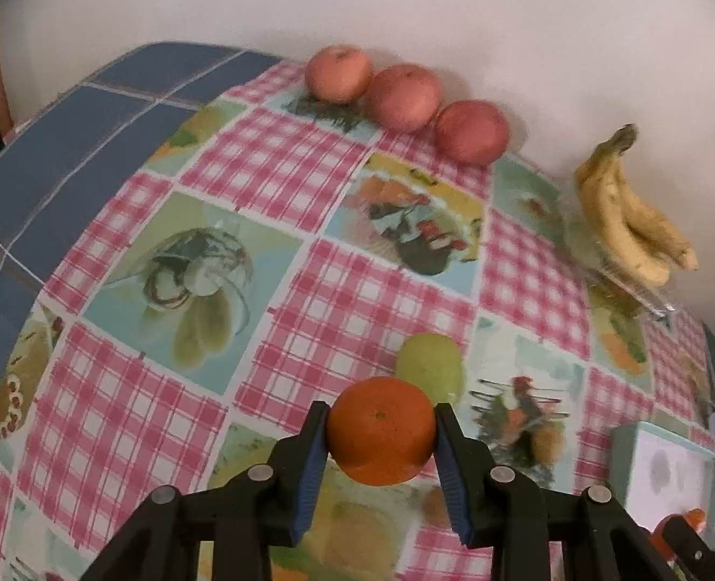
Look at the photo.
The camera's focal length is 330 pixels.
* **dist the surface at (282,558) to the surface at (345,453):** 4 inches
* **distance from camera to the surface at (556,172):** 14 inches
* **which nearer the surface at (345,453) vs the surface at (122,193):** the surface at (345,453)
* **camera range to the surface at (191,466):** 6 inches
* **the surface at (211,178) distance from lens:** 9 inches
